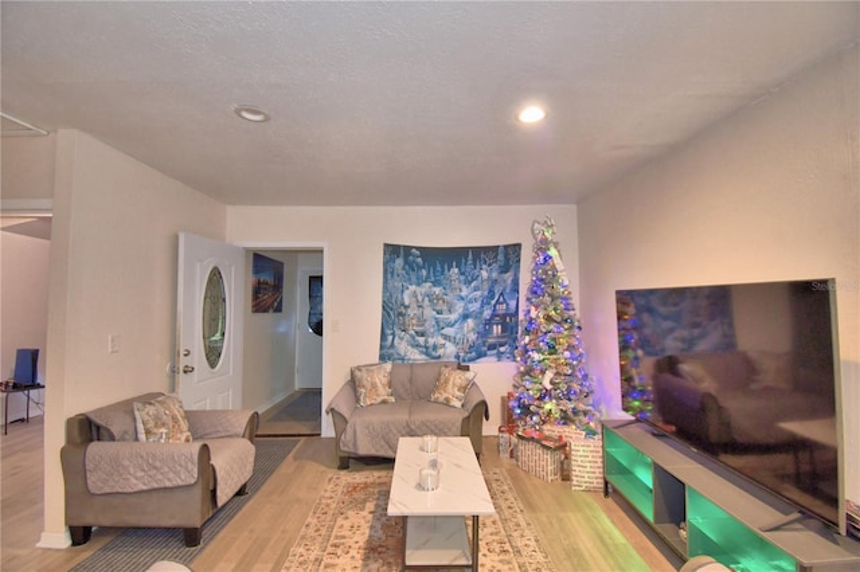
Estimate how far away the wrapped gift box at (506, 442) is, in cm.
366.2
